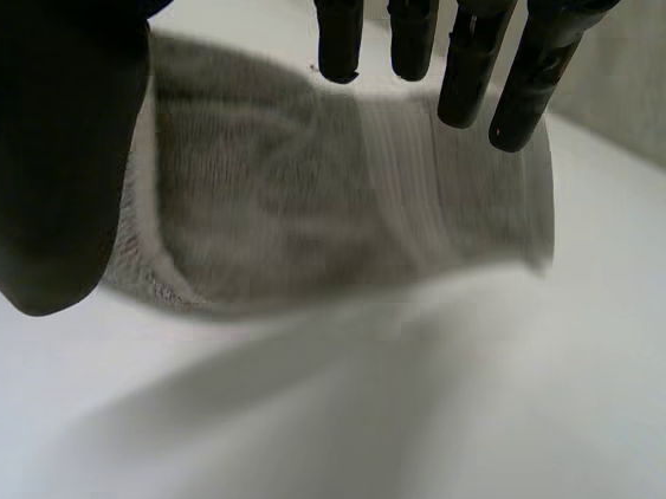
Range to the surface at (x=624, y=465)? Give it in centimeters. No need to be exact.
26cm.

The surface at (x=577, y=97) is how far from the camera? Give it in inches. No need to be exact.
25in, roughly.

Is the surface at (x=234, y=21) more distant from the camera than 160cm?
no

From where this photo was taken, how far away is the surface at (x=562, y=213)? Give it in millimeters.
It's about 430mm away.

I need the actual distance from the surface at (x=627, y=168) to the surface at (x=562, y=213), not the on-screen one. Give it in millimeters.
Somewhere around 210mm.

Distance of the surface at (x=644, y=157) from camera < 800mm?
yes

